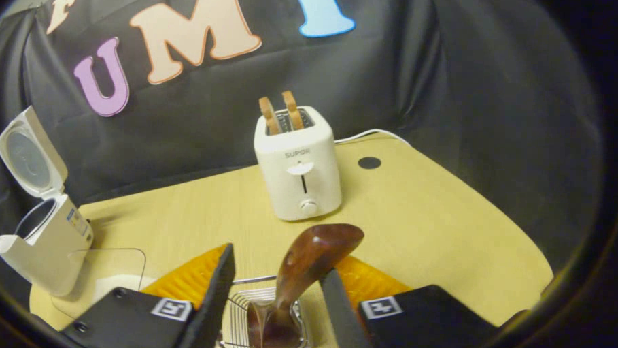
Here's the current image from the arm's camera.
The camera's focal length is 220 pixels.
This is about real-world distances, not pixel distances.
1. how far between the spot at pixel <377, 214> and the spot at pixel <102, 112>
around 90.8 centimetres
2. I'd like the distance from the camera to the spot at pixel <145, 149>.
around 60.1 centimetres
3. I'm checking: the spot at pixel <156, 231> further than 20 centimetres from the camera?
yes
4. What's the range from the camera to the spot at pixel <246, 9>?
around 44.2 centimetres
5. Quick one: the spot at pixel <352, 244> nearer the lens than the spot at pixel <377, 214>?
yes
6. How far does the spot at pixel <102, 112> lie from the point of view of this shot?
around 48.4 centimetres
